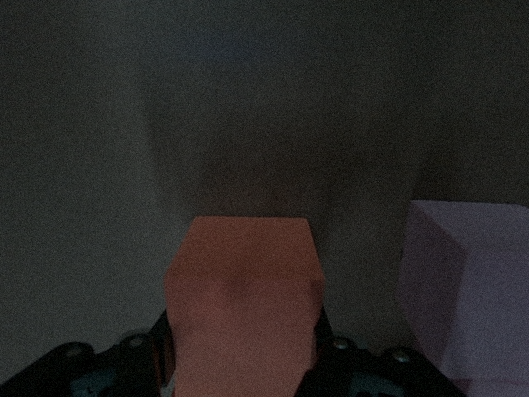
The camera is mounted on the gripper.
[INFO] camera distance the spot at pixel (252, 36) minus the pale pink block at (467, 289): 2.2 cm
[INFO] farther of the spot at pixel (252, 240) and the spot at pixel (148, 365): the spot at pixel (252, 240)
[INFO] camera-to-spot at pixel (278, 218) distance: 16.8 cm
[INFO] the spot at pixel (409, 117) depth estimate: 15.8 cm
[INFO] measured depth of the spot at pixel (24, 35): 14.2 cm
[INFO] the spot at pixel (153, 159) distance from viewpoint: 16.1 cm
